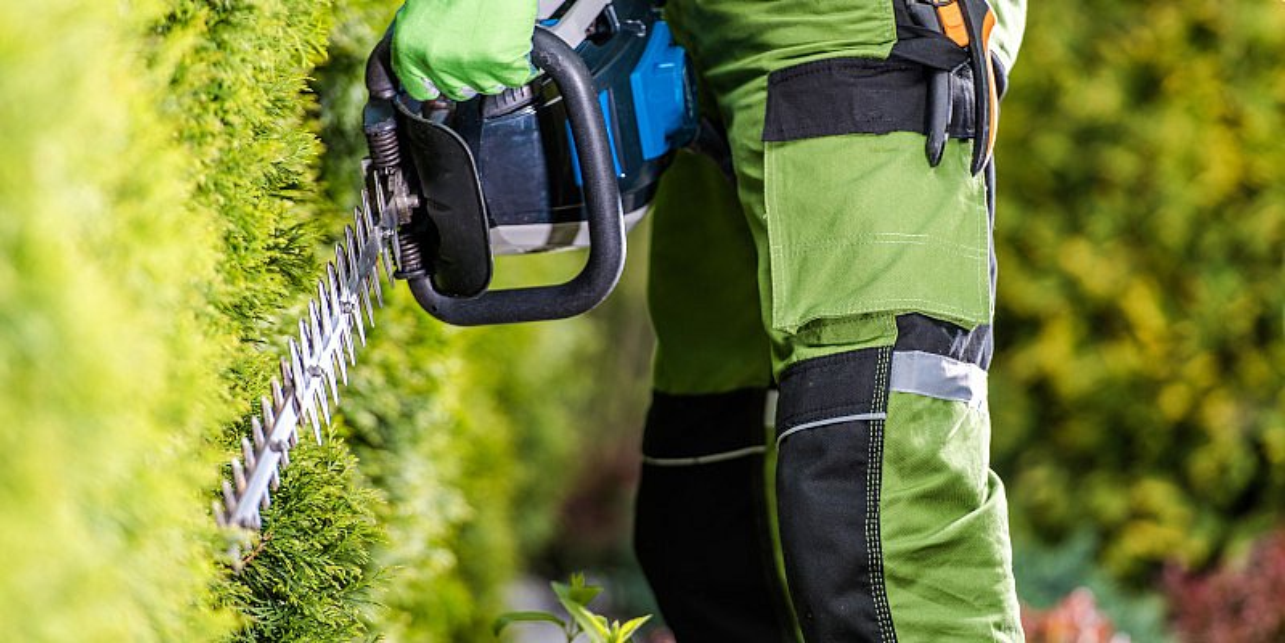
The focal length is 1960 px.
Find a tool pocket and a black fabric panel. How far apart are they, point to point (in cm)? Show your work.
Tool pocket: pixel (866, 203), depth: about 163.7 cm
Black fabric panel: pixel (858, 98), depth: about 164.9 cm
Gap in the image plane: about 8.9 cm
Depth gap = 164.9 - 163.7 = 1.2 cm
Straight-line distance = sqrt(gap in the image plane^2 + depth gap^2) = sqrt(8.9^2 + 1.2^2) = 9.0 cm
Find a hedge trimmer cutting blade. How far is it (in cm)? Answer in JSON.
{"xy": [314, 357], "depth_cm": 155.0}
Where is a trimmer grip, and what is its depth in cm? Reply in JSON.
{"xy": [596, 214], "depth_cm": 163.6}
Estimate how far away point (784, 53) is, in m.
1.682
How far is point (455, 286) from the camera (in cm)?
169.4
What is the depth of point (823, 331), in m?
1.663
